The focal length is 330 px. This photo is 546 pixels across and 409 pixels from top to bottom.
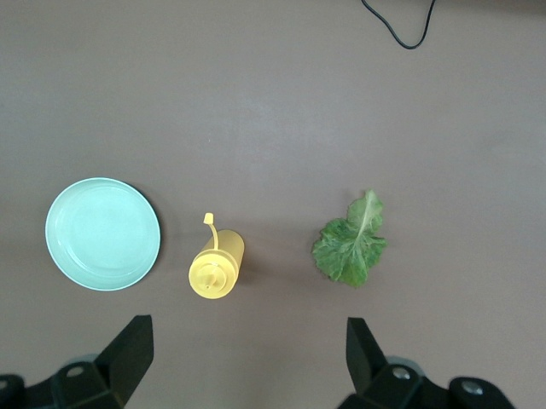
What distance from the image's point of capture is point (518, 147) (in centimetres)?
56.8

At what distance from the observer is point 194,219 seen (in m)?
0.584

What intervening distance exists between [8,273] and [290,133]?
1.873ft

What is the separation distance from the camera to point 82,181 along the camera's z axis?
1.814 ft

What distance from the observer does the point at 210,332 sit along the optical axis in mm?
607

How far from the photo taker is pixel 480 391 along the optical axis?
9.3 cm

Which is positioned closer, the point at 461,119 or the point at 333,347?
the point at 461,119

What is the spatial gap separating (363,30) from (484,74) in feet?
0.716

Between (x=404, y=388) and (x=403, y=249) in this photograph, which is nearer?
(x=404, y=388)

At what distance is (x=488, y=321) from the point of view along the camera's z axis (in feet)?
1.976

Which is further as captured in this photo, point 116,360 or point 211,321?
point 211,321

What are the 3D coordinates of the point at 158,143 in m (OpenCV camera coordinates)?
(-0.203, -0.108, 0.571)

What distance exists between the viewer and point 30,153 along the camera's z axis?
0.574m

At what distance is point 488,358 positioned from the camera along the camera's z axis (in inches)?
24.01

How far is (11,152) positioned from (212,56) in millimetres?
391

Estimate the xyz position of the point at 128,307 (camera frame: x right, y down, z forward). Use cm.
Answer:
(-27.0, 18.6, 60.3)

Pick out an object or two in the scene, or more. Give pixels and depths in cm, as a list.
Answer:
- green lettuce leaf [351, 248]: 57.2 cm
- yellow squeeze bottle [215, 265]: 41.6 cm
- mint-green plate [101, 232]: 58.0 cm

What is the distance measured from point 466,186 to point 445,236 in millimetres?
95
